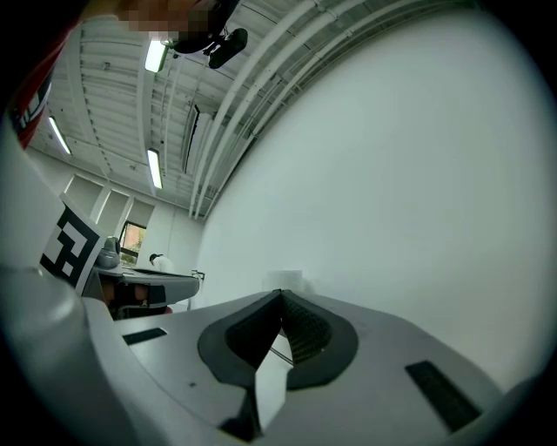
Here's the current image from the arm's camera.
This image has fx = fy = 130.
Prompt: depth from camera for the surface at (268, 239)
Reply in plain English.
Response: Its depth is about 0.542m.

Prompt: Give an estimate of the distance between the surface at (313, 292) and the surface at (298, 103). Reply in plain English.
Response: 1.283m or so.

Prompt: From the camera's point of view, which is nearer: the surface at (313, 292) or the surface at (182, 186)? Reply in plain English.
Response: Pretty sure it's the surface at (313, 292).

Prompt: Depth check: which is nearer the camera, the surface at (298, 103) or the surface at (327, 216)? Reply in plain English.
Response: The surface at (327, 216).

Prompt: Can you estimate how far the surface at (305, 137) is from the surface at (304, 273)? Reply in plain English.
Response: That's roughly 0.609m.

Prompt: What's the range from the camera to the surface at (304, 273)? Reply in plain English.
Response: That's 0.342m.

